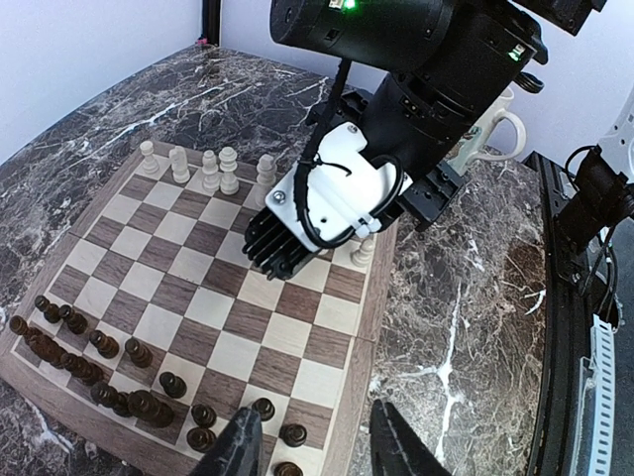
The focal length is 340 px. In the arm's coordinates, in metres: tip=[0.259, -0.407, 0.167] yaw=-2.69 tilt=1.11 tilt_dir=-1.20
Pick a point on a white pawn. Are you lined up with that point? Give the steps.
White pawn: pixel (228, 156)
Spot straight below the gripper: (282, 449)
Error right in the picture ≈ -0.060 m
Error up in the picture ≈ 0.214 m
Picture right, in the arm's axes = (cos(yaw), sin(yaw)) = (cos(-2.69), sin(-2.69)) = (-0.900, -0.436)
Picture up, in the arm's axes = (-sin(yaw), cos(yaw)) = (0.436, -0.900)
Move = error right · picture right + error up · picture up = -0.060 · (-0.900, -0.436) + 0.214 · (0.436, -0.900) = (0.147, -0.166) m
Goal = tip + move = (0.259, -0.407) + (0.147, -0.166) = (0.406, -0.573) m
Distance to move = √(0.147² + (-0.166)²) = 0.222 m
Lined up (within 0.02 m)? 0.222 ≥ 0.02, so no
